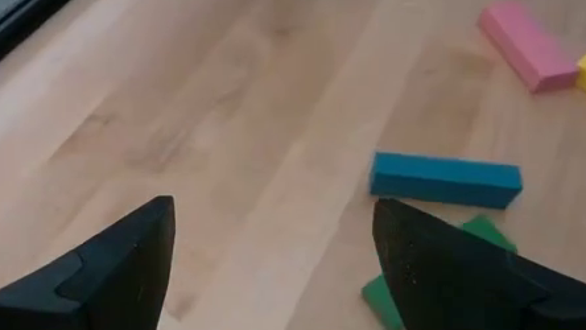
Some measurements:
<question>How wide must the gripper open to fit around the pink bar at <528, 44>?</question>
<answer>3.0 cm.</answer>
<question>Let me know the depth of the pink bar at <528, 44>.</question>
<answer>27.9 cm.</answer>
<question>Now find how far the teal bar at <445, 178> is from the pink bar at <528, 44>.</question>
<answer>13.2 cm.</answer>
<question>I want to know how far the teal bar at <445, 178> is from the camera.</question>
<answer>22.2 cm.</answer>
